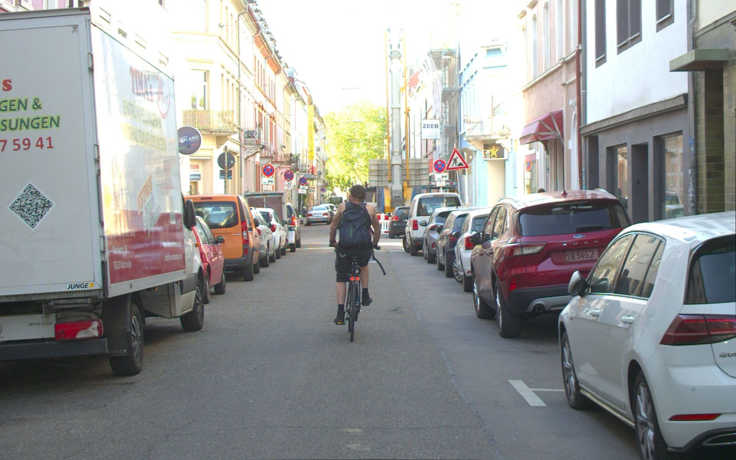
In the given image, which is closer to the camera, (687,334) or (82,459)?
(687,334)

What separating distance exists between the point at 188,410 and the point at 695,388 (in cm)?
456

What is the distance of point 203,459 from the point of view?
7936 millimetres

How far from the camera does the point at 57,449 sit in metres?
8.62

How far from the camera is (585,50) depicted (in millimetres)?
33837

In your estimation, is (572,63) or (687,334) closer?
(687,334)

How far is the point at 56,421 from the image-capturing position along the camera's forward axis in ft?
32.4

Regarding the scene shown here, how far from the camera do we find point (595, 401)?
9855mm

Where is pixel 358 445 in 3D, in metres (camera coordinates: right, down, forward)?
(-0.04, 1.40, 8.43)

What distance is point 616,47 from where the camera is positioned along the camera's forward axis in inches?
1178

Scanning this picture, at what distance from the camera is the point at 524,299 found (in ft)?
48.9

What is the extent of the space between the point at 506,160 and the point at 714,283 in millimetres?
53469

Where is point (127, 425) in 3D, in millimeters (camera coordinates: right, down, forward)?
(-1716, 1436, 9490)

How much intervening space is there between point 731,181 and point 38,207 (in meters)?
13.1

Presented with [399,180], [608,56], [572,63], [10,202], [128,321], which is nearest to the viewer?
[10,202]

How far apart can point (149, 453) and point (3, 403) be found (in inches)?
140

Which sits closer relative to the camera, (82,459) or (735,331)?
(735,331)

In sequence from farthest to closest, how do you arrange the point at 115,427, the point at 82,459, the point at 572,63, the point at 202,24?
the point at 202,24
the point at 572,63
the point at 115,427
the point at 82,459

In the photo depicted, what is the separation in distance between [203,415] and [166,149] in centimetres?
453

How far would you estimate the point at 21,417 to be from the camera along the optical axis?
1030cm

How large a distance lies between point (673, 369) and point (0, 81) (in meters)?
6.29

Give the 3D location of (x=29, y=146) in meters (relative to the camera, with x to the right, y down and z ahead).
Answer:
(-2.77, -0.65, 10.83)

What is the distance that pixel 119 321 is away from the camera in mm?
12017
